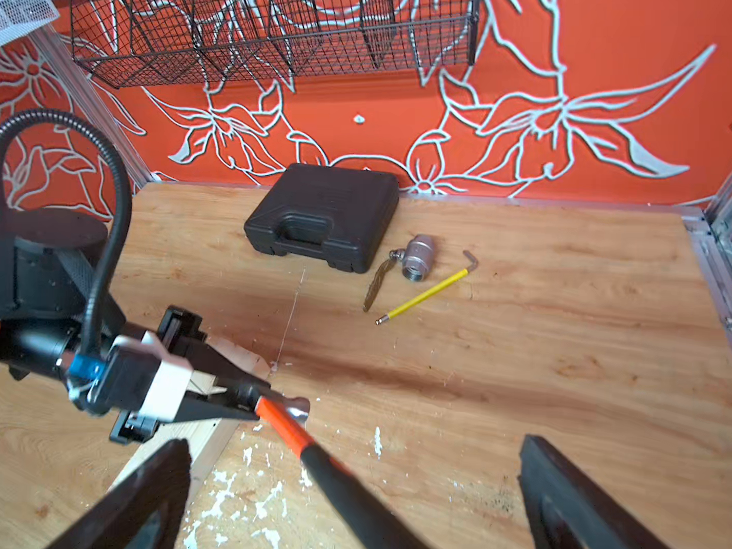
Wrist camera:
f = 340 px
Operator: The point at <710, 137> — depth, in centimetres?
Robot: 49.6 centimetres
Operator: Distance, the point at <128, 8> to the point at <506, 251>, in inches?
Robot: 28.8 inches
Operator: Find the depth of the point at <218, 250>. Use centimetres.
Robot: 66.7 centimetres
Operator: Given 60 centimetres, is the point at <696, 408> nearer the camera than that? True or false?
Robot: true
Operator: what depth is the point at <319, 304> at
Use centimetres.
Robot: 54.9 centimetres
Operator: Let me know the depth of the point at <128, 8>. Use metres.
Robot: 0.551 metres
